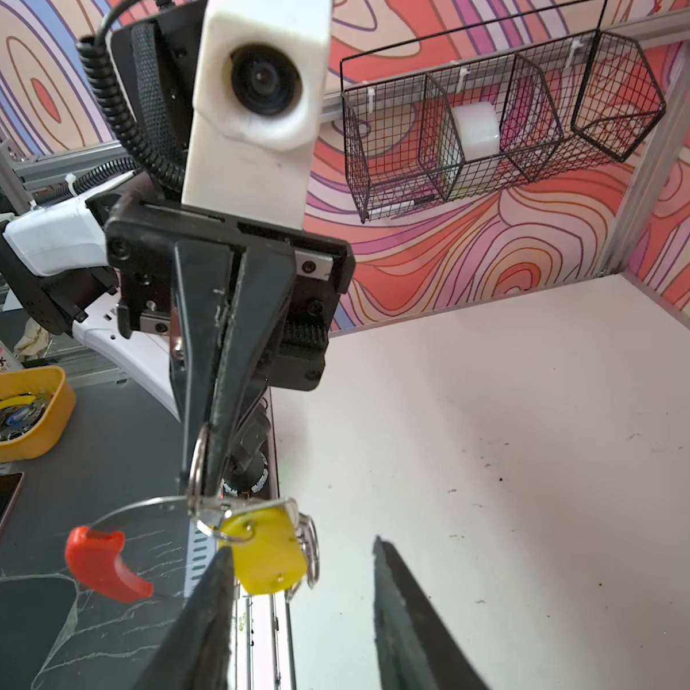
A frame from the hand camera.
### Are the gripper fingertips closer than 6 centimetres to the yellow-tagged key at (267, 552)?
Yep.

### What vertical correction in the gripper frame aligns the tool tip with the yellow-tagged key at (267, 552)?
Down by 2.0 centimetres.

